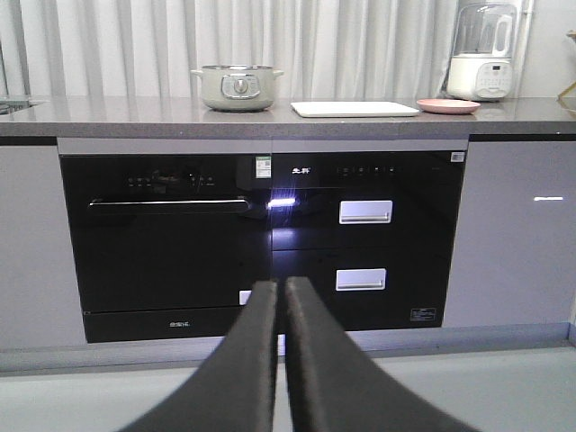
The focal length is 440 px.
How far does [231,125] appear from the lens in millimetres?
1248

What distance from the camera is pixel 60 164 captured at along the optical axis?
123.2 cm

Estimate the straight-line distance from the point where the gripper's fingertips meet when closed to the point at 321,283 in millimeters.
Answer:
1360

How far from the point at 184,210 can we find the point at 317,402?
50.12 inches

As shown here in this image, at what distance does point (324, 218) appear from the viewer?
137.4cm

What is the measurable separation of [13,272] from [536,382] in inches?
64.82

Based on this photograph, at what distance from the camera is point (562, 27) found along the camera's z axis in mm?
1854

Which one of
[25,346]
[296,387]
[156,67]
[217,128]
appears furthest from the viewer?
[156,67]

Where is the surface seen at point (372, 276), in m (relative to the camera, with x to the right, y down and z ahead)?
(0.310, 0.255, 1.460)

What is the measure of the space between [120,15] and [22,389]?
135.1cm

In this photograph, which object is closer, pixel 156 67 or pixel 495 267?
pixel 495 267

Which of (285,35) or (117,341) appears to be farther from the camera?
(285,35)

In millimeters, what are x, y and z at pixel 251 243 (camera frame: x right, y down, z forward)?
(-78, 138, 1376)

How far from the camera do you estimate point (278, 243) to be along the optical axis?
1388 mm

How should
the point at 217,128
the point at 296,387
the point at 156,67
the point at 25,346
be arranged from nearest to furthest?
the point at 296,387, the point at 217,128, the point at 25,346, the point at 156,67

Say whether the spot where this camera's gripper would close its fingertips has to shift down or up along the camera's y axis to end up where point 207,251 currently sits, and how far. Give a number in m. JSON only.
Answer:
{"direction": "down", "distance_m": 0.132}

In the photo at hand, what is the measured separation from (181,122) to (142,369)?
0.833m

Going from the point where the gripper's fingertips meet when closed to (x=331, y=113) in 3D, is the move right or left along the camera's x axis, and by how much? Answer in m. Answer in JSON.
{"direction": "right", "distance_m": 0.164}

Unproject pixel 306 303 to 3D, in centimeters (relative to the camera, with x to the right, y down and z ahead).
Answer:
(0.7, 2.4, 10.1)

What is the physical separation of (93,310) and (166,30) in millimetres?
1079

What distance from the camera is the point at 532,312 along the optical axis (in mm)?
1563

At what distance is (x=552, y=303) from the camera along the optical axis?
1.555 meters

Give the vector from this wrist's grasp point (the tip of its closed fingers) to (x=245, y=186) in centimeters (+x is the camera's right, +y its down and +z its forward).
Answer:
(-9.3, -6.5, 119.4)

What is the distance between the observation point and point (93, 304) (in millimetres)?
1385

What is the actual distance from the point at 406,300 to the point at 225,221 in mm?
666

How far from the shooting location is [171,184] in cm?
128.9

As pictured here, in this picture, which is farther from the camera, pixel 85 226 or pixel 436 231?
pixel 436 231
